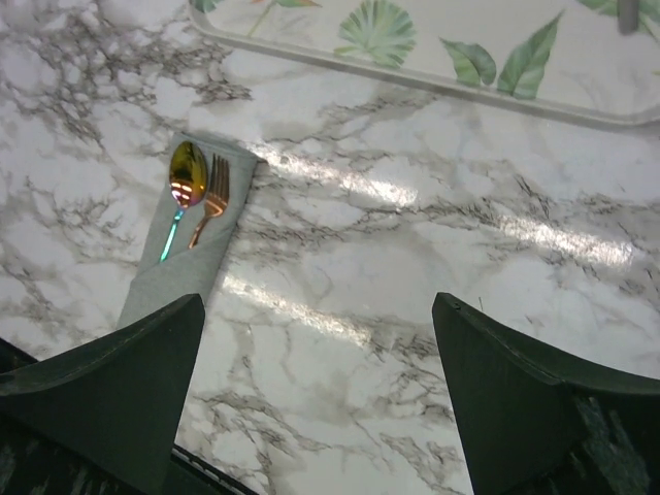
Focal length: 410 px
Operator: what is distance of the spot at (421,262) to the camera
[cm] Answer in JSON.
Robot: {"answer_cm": 34.5}
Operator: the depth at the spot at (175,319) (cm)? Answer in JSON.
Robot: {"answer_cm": 12.5}
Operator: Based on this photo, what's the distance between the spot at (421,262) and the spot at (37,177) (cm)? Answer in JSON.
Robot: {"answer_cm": 49.0}
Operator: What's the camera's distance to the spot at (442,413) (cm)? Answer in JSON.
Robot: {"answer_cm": 34.0}
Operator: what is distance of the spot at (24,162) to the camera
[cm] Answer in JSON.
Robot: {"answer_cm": 51.7}
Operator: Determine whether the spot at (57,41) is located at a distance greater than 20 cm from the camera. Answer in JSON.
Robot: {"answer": true}
